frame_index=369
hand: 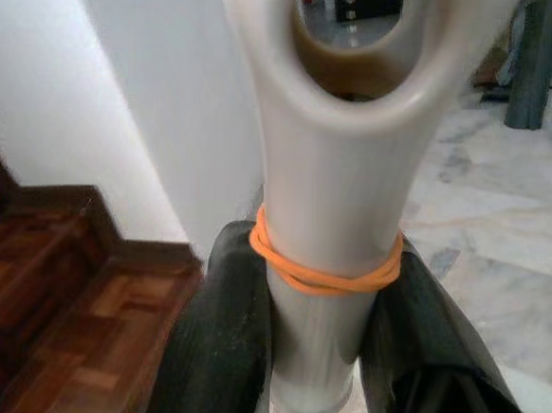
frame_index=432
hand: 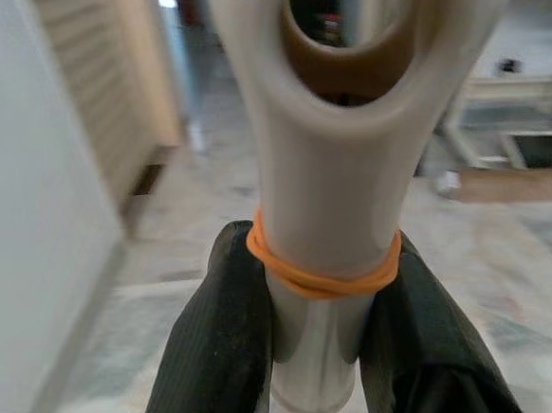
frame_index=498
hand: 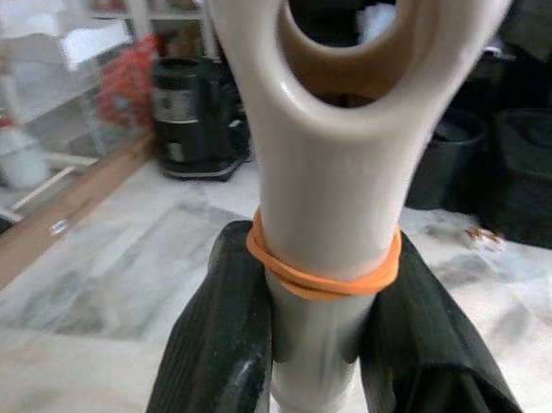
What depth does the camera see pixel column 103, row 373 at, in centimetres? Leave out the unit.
88.0

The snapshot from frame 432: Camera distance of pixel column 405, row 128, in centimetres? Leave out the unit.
7.4

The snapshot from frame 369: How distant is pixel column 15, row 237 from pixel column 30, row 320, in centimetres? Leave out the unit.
19.8

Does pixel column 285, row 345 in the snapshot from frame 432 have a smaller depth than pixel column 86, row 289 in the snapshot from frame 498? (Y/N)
Y

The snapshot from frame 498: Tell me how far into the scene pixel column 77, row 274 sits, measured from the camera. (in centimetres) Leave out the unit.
111.5

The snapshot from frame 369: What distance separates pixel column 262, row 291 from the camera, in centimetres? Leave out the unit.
6.7

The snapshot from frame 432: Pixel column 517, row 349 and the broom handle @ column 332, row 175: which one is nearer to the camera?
broom handle @ column 332, row 175

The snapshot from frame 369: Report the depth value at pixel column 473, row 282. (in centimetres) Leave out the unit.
100.0

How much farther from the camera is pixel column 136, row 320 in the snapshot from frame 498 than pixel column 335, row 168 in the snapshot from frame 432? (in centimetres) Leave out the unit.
90.6

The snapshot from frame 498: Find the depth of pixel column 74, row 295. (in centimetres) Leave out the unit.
105.3

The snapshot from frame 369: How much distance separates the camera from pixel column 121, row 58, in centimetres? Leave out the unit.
70.2

